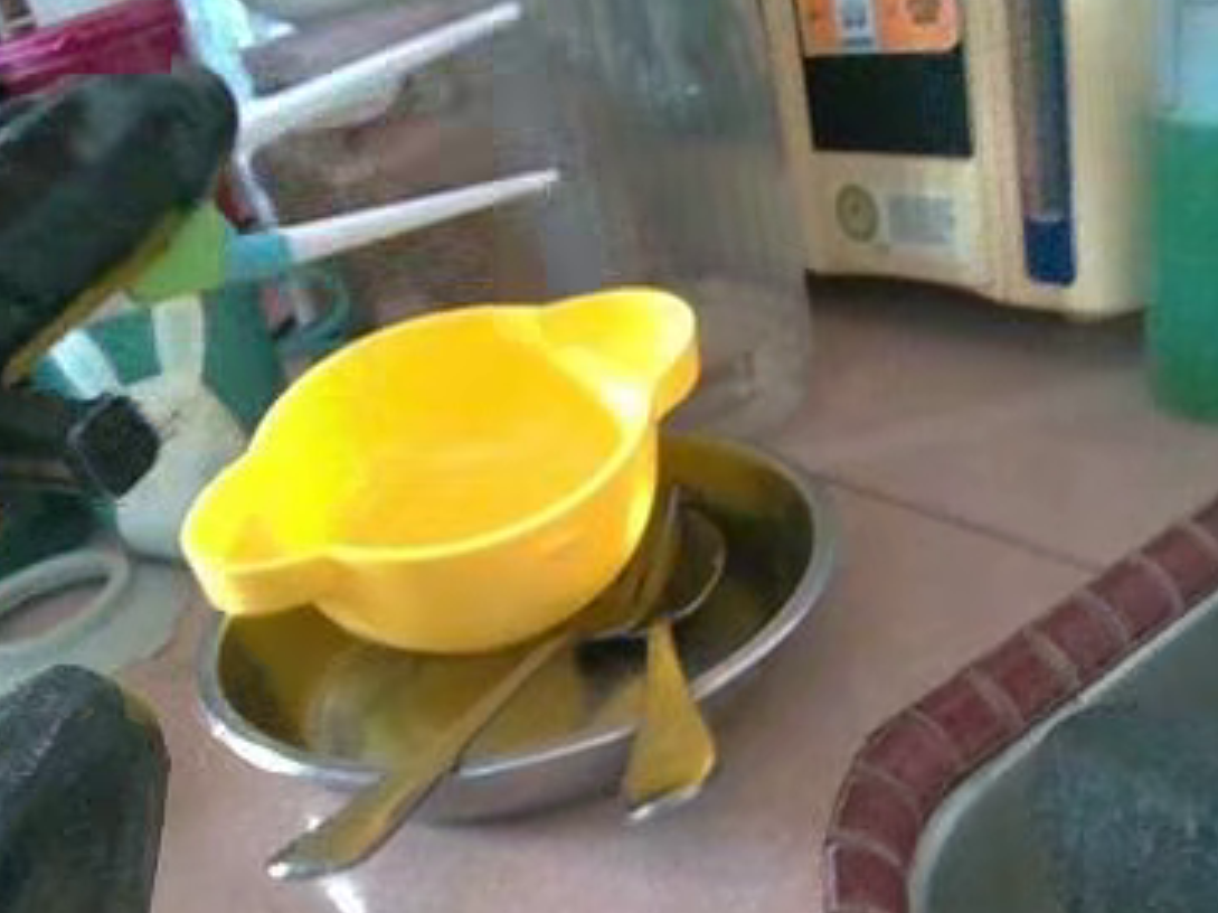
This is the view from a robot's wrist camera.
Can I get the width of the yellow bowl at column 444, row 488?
approx. 4.5 in
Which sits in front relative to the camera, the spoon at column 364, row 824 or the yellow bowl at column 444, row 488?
the spoon
